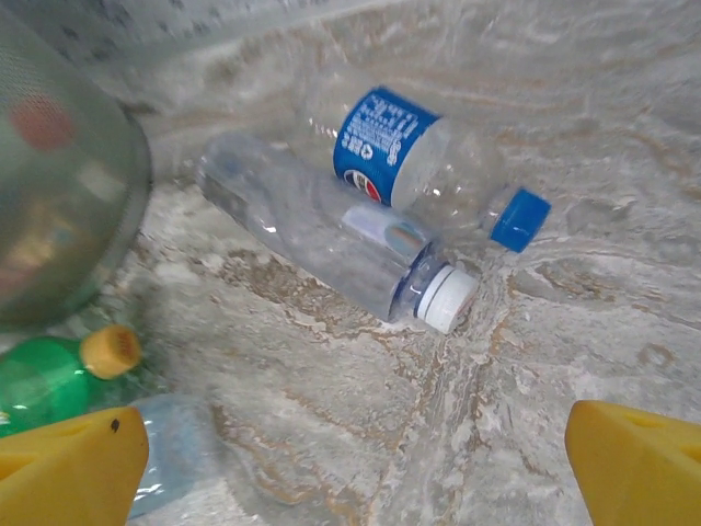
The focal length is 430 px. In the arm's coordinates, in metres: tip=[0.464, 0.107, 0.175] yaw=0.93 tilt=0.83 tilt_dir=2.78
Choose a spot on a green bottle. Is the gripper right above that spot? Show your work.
Green bottle: pixel (52, 377)
Going straight down, the gripper lands at: (437, 419)
Gap right in the image ≈ -0.219 m
Gap up in the image ≈ 0.025 m
Image right, in the arm's axes = (cos(yaw), sin(yaw)) = (cos(0.93), sin(0.93)) = (0.598, 0.802)
Image up, in the arm's axes = (-sin(yaw), cos(yaw)) = (-0.802, 0.598)
Move = gap right * image right + gap up * image up = -0.219 * (0.598, 0.802) + 0.025 * (-0.802, 0.598) = (-0.151, -0.161) m
New position = tip + move = (0.464, 0.107) + (-0.151, -0.161) = (0.313, -0.054) m
Length of the move = sqrt((-0.151)^2 + (-0.161)^2) = 0.221 m
Lined up (within 0.02 m)? 0.221 >= 0.02, so no
